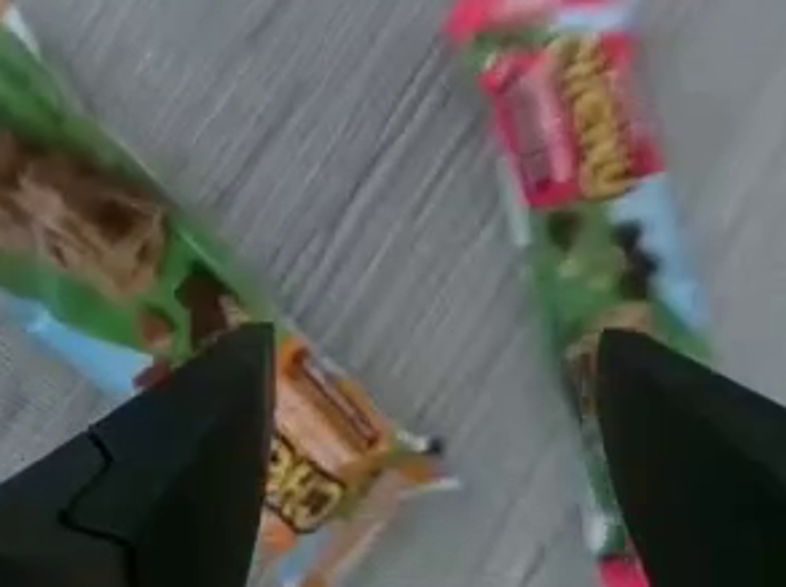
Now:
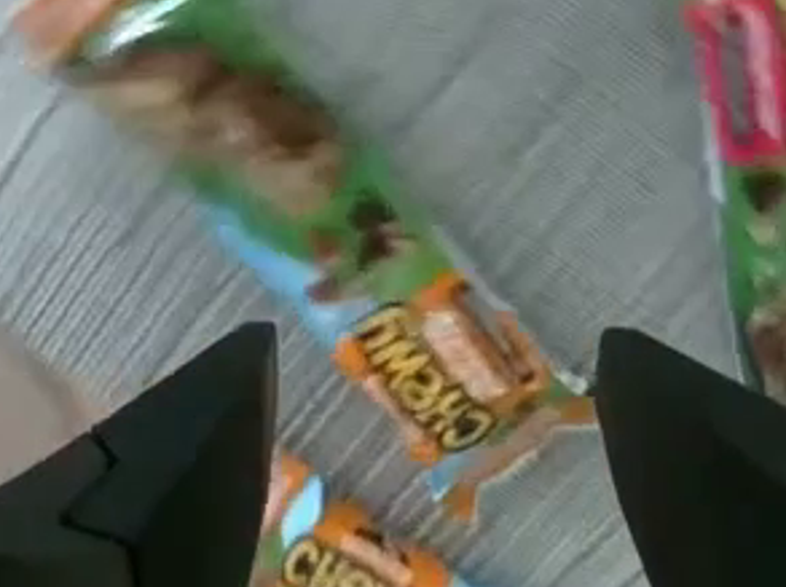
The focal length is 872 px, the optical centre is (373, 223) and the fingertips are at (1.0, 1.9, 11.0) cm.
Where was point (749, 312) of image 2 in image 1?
[564, 347]
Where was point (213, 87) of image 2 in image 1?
[19, 169]
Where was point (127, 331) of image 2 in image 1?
out of view
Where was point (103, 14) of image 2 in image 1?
out of view
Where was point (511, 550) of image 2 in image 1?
out of view
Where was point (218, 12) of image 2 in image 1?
[20, 90]
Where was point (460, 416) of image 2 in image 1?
[310, 492]
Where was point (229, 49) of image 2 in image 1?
[36, 128]
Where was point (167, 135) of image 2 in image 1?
out of view
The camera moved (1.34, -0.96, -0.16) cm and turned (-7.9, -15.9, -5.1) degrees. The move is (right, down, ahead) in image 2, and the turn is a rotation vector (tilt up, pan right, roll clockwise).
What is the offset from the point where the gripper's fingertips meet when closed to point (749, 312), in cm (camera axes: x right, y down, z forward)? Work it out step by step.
Same point in image 1: (564, 347)
Lens distortion: small
Corrected for the turn = (564, 347) rotated by (7.9, 15.9, 5.1) degrees = (829, 261)
Shift in x = 829 − 749 = 80 px
Pixels from centre = 829 − 373 = 456 px
Depth = (focal length × move right − pixels from centre × move ahead) / shift = (872 × 1.34 − 456 × (-0.16)) / 80 = (1168.48 − (-72.96)) / 80 = 1241.44 / 80 = 15.5 cm
Right of the camera = (x − centre x) × depth / focal length = (749 − 373) × 15.5 / 872 = 6.7 cm
Down from the camera = (y − centre y) × depth / focal length = (312 − 223) × 15.5 / 872 = 1.6 cm
From the fingertips = (right, down, depth) − fingertips = (6.7, 1.6, 15.5) − (1.0, 1.9, 11.0) = (5.7, -0.3, 4.5) cm
Between the fingers? no
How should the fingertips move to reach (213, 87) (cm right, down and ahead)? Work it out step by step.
Same point in image 1: (19, 169)
Lens distortion: small
Corrected for the turn = (19, 169) rotated by (7.9, 15.9, 5.1) degrees = (285, 34)
Shift in x = 285 − 213 = 72 px
Pixels from centre = 285 − 373 = -88 px
Depth = (focal length × move right − pixels from centre × move ahead) / shift = (872 × 1.34 − (-88) × (-0.16)) / 72 = (1168.48 − 14.08) / 72 = 1154.4 / 72 = 16.0 cm
Right of the camera = (x − centre x) × depth / focal length = (213 − 373) × 16.0 / 872 = -2.9 cm
Down from the camera = (y − centre y) × depth / focal length = (87 − 223) × 16.0 / 872 = -2.5 cm
From the fingertips = (right, down, depth) − fingertips = (-2.9, -2.5, 16.0) − (1.0, 1.9, 11.0) = (-3.9, -4.4, 5.0) cm
Between the fingers? no
